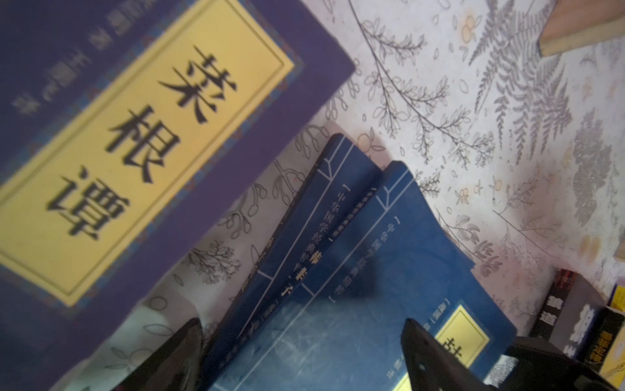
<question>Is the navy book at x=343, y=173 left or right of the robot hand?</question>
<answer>right</answer>
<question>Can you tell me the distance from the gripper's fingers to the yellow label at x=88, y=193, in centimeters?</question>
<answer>8.7</answer>
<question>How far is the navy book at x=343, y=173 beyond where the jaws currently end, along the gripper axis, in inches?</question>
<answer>1.3</answer>
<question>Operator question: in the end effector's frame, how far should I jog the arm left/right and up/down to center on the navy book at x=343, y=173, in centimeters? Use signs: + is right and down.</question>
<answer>[1.8, -5.4]</answer>
